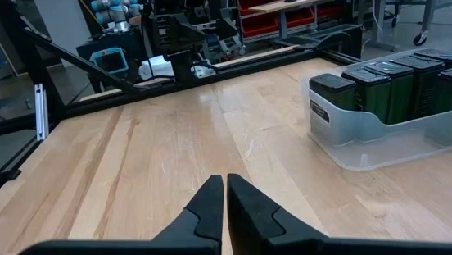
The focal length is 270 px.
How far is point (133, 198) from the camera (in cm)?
35.8
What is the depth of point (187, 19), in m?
0.517
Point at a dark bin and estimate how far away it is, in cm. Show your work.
Position in the image: (330, 85)
Opposite edges: (309, 82), (354, 97)
Size in the image = sqrt((354 - 309)^2 + (97 - 82)^2) = 47 px
True size ≈ 5.8 cm
Distance from the camera = focal length * true size / size in the image = 270 * 5.8 / 47 = 33.3 cm
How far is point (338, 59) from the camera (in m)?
0.628
